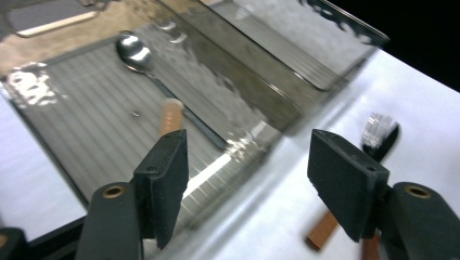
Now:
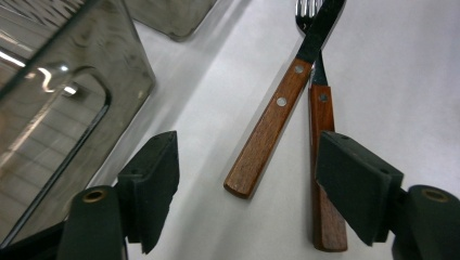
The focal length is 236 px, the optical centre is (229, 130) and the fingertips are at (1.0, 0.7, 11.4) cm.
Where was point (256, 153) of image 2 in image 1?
[329, 224]
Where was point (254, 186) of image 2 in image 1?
[324, 243]
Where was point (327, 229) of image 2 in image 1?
out of view
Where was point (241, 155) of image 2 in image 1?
[320, 223]
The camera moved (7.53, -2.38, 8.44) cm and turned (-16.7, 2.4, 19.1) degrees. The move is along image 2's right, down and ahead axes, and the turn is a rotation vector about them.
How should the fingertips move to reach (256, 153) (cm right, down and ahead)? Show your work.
Same point in image 1: (329, 224)
Lens distortion: small
Without the rotation = (329, 224) rotated by (16.7, -2.4, -19.1) degrees = (326, 118)
Disparity in x = 326 - 256 = 70 px
Pixels from centre = 326 - 229 = 97 px
Depth = (focal length · move right - pixels from centre · move ahead) / disparity = (236 · 7.53 - 97 · 8.44) / 70 = (1777.08 - 818.68) / 70 = 958.4 / 70 = 13.7 cm
Right of the camera = (x - centre x) · depth / focal length = (256 - 229) · 13.7 / 236 = 1.6 cm
Down from the camera = (y - centre y) · depth / focal length = (153 - 130) · 13.7 / 236 = 1.3 cm
Offset = (right, down, depth) - fingertips = (1.6, 1.3, 13.7) - (1.0, 0.7, 11.4) = (0.6, 0.6, 2.3) cm
Between the fingers? no
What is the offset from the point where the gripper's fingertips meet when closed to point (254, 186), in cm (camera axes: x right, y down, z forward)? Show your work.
Same point in image 1: (324, 243)
Lens distortion: small
Without the rotation = (324, 243) rotated by (16.7, -2.4, -19.1) degrees = (325, 135)
Disparity in x = 325 - 254 = 71 px
Pixels from centre = 325 - 229 = 96 px
Depth = (focal length · move right - pixels from centre · move ahead) / disparity = (236 · 7.53 - 96 · 8.44) / 71 = (1777.08 - 810.24) / 71 = 966.84 / 71 = 13.6 cm
Right of the camera = (x - centre x) · depth / focal length = (254 - 229) · 13.6 / 236 = 1.4 cm
Down from the camera = (y - centre y) · depth / focal length = (186 - 130) · 13.6 / 236 = 3.2 cm
Offset = (right, down, depth) - fingertips = (1.4, 3.2, 13.6) - (1.0, 0.7, 11.4) = (0.4, 2.5, 2.2) cm
Between the fingers? no
